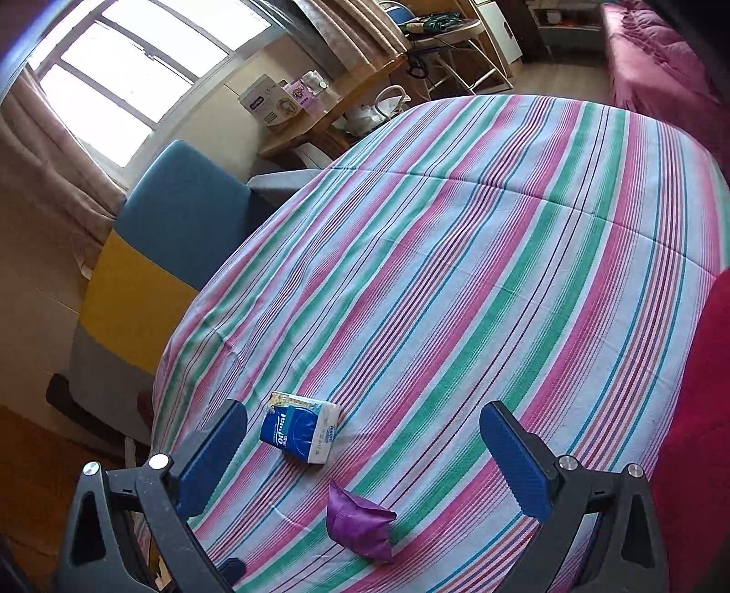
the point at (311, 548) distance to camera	18 cm
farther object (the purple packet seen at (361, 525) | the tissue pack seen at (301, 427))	The tissue pack
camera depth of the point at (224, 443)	9 cm
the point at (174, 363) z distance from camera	40 cm
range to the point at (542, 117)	22 cm
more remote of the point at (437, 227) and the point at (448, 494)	The point at (437, 227)
